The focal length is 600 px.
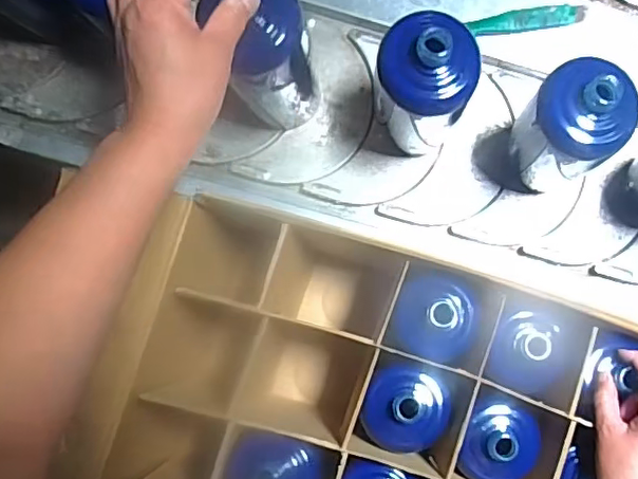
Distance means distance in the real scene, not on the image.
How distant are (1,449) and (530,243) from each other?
475mm

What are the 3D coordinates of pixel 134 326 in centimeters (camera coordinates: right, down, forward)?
(-14.8, 7.3, 52.3)

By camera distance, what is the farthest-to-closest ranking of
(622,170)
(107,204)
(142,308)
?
(622,170), (142,308), (107,204)

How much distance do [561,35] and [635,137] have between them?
0.131m

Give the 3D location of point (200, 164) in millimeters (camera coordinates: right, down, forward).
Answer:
(-114, -73, 633)

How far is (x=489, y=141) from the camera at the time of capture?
0.607 m

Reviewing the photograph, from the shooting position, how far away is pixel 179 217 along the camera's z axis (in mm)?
526

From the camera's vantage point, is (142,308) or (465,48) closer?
(465,48)

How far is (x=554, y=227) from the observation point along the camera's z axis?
59.3 cm

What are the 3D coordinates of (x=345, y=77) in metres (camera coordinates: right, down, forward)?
(0.032, -0.166, 0.636)

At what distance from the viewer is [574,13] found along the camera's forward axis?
1.961 ft

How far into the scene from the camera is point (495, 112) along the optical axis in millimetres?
612

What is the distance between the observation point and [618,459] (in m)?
0.436

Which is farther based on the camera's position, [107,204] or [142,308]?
[142,308]

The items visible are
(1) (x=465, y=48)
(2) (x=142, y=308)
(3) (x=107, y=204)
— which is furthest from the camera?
(2) (x=142, y=308)

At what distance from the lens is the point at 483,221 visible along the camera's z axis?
600 mm

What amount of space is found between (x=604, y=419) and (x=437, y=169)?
11.52 inches

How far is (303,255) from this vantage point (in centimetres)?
68.4

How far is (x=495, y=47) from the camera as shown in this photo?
24.32 inches

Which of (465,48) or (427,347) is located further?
(427,347)

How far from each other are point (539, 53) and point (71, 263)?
1.588 feet

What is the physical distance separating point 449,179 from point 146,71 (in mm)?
325

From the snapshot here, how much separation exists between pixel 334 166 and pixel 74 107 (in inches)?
10.56
